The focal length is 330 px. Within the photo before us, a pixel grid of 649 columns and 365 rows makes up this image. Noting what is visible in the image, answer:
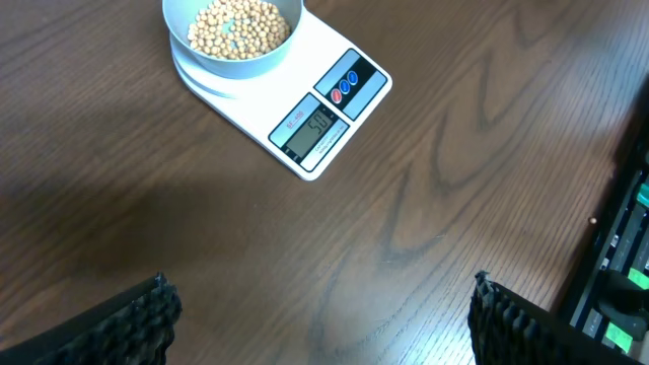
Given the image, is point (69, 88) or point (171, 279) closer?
point (171, 279)

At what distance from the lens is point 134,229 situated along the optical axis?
11.95 inches

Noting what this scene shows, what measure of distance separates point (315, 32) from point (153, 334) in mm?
340

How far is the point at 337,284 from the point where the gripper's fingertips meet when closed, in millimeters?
226

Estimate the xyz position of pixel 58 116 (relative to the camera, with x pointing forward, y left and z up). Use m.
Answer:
(0.325, 0.268, 0.066)

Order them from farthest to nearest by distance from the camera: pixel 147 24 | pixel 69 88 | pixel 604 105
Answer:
pixel 604 105 > pixel 147 24 > pixel 69 88

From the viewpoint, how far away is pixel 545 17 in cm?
43.9

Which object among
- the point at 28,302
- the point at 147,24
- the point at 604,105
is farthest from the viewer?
the point at 604,105

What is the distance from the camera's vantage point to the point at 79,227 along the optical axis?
29.8cm

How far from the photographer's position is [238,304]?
0.973 ft

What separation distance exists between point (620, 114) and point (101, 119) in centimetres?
60.0

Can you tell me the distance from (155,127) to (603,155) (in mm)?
509

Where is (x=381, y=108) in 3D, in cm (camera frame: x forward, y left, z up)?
(37.0, -6.2, 8.2)

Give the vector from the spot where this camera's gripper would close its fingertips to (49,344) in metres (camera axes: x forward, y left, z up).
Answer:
(-0.036, 0.049, 0.004)

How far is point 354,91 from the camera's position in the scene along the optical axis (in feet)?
1.155

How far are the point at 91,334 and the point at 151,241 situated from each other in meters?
0.264

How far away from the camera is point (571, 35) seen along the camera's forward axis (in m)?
0.436

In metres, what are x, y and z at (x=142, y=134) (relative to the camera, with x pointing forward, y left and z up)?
(0.330, 0.186, 0.048)

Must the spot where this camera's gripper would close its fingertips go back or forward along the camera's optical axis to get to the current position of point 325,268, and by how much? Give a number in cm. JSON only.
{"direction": "forward", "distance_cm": 22.0}

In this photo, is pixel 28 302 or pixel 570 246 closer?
pixel 28 302

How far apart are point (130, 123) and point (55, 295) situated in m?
0.169

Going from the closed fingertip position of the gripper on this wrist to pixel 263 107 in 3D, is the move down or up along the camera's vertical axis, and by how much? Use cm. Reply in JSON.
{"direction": "up", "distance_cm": 10.8}

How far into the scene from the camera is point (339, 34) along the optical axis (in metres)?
0.364

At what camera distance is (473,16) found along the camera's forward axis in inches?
16.71

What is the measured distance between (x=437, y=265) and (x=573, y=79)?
308mm

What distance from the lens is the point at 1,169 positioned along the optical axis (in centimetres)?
30.4

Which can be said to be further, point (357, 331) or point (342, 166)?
point (342, 166)
